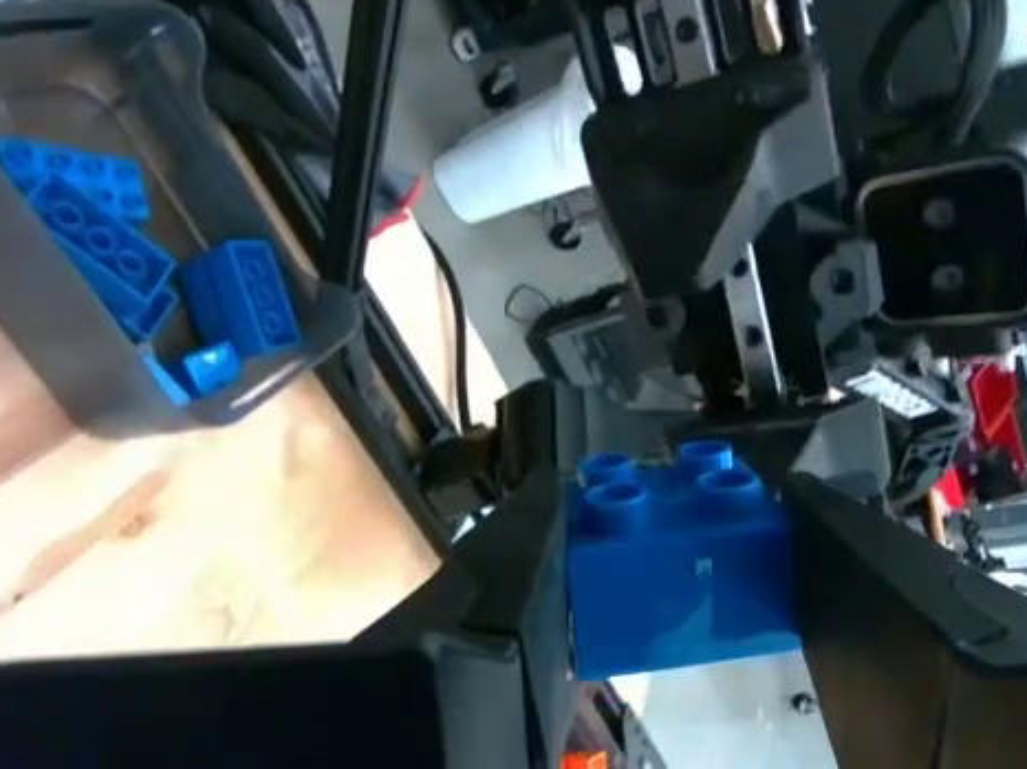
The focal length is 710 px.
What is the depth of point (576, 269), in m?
2.83
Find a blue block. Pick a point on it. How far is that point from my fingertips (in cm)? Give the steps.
Where the fingertips would meet: at (684, 497), depth ≈ 10.9 cm
Blue block: at (677, 558), depth ≈ 9.3 cm
Forward = object depth - fingertip depth = 9.3 - 10.9 = -1.6 cm
Right of the fingertips ≈ -0.2 cm
Down from the fingertips ≈ 0.5 cm
Distance = √(forward² + right² + down²) = √((-1.6)² + (-0.2)² + 0.5²) = 1.7 cm
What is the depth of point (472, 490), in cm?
51.8
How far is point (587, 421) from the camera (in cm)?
48.4
